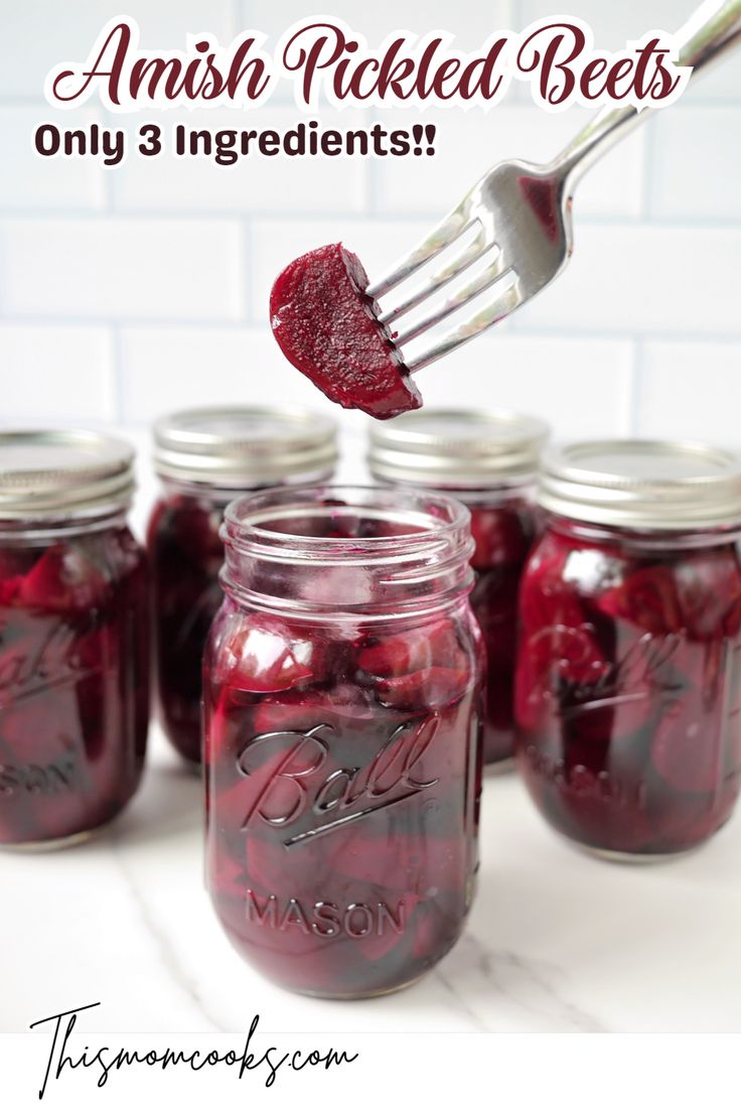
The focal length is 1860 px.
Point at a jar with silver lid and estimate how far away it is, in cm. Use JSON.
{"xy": [194, 524], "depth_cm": 64.5}
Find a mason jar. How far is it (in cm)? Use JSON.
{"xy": [342, 735], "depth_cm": 51.9}
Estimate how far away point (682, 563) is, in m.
0.581
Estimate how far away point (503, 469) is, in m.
0.647
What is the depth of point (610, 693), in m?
0.587
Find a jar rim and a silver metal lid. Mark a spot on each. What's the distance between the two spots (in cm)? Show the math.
Jar rim: at (349, 504), depth ≈ 58.0 cm
Silver metal lid: at (244, 446), depth ≈ 63.2 cm
Offset in the image plane ≈ 4.2 cm
Depth offset = 63.2 - 58.0 = 5.2 cm
Total distance = √(offset in the image plane² + depth offset²) = √(4.2² + 5.2²) = 6.7 cm
